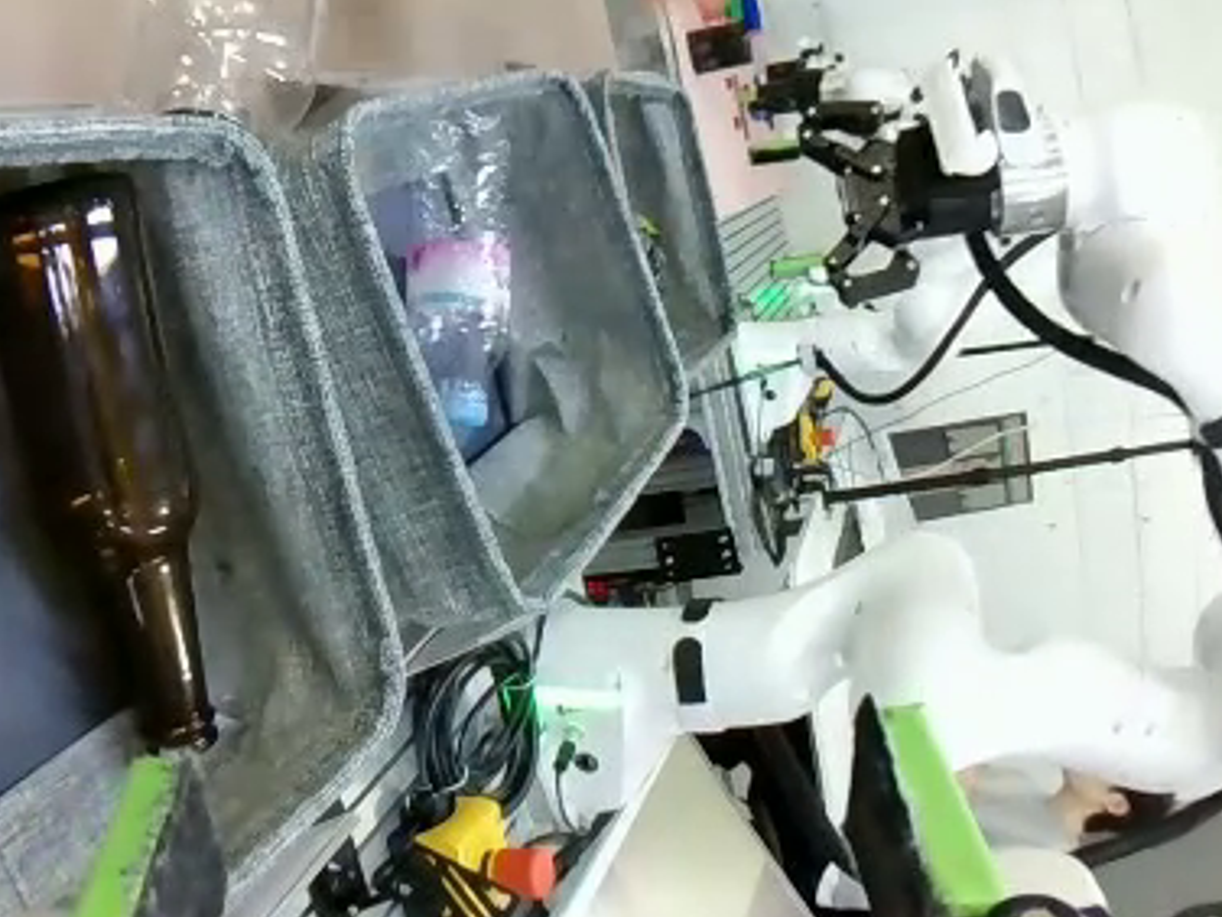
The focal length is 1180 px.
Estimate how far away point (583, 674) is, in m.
1.003
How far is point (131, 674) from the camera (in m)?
0.387
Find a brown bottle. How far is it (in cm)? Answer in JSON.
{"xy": [63, 245], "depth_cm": 34.4}
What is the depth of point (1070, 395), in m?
2.995
